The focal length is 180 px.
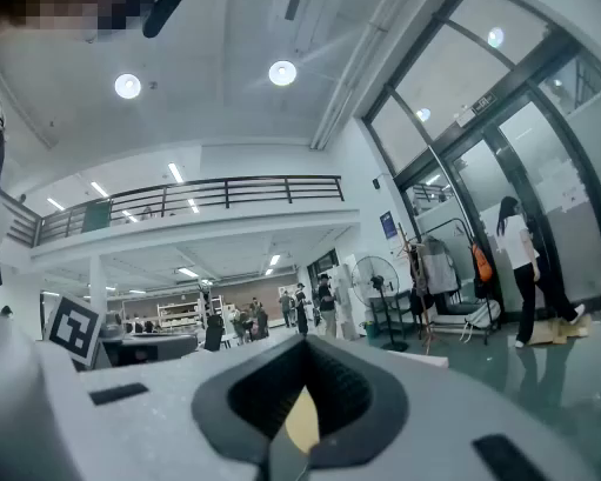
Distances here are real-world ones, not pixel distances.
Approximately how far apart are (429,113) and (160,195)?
503.0cm

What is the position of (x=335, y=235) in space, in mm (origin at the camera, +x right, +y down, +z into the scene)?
(973, -134, 4845)

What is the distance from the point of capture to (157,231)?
2605 millimetres

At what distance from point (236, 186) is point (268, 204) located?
82.9 cm

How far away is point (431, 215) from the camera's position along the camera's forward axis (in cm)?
248.1

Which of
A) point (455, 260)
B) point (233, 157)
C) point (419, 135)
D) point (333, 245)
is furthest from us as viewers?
point (333, 245)

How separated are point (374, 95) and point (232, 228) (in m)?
3.933

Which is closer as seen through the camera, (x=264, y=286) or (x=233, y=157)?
(x=233, y=157)

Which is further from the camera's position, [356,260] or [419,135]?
[356,260]

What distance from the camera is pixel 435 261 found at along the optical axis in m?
2.077

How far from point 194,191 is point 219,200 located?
1.774ft

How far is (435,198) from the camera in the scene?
2.359m

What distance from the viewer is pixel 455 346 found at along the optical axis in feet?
4.891

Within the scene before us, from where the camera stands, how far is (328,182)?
4237 mm

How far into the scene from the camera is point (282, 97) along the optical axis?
129.29 inches

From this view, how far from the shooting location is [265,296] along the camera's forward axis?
5.262m

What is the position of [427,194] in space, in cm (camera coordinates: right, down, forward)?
(208.0, -78.1, 250.1)

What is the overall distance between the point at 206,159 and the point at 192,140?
58.2 cm

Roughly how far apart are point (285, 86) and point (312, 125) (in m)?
1.269

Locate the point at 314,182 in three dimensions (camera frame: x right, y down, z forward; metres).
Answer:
(0.326, -1.371, 4.104)

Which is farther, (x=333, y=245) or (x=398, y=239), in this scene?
(x=333, y=245)

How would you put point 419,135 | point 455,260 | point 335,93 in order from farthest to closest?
1. point 335,93
2. point 419,135
3. point 455,260

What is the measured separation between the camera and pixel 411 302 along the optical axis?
238.8cm
